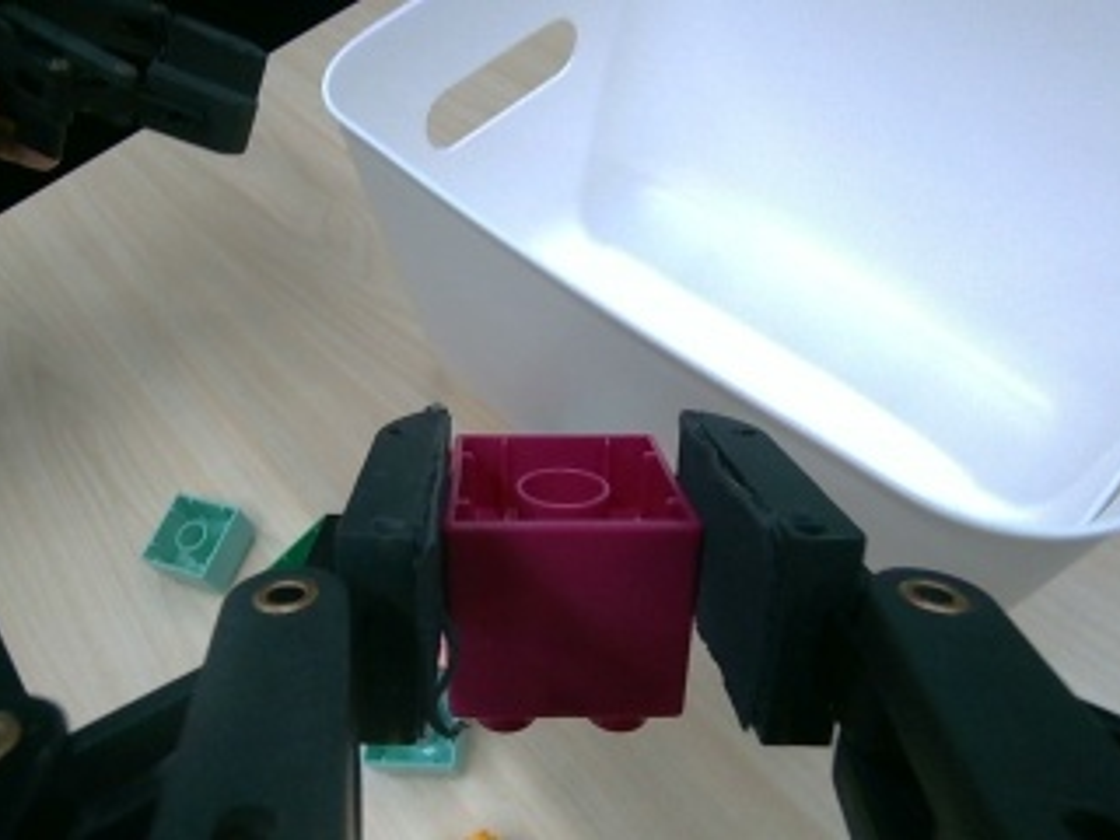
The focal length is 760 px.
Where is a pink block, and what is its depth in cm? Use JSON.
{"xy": [568, 519], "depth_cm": 9.2}
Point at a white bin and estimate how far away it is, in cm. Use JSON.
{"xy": [841, 218], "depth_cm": 33.5}
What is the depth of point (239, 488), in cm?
34.5
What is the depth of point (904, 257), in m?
0.322
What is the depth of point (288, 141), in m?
0.486
